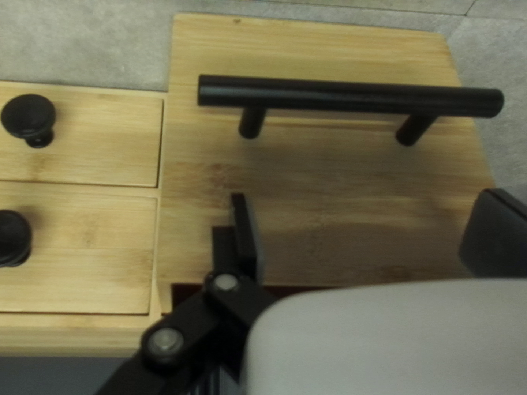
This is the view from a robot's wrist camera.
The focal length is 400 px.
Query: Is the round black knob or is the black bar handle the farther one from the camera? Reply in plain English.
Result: I'd go with the round black knob.
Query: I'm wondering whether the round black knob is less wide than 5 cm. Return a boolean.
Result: True
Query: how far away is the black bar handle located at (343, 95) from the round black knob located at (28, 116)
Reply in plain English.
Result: approx 17.5 cm
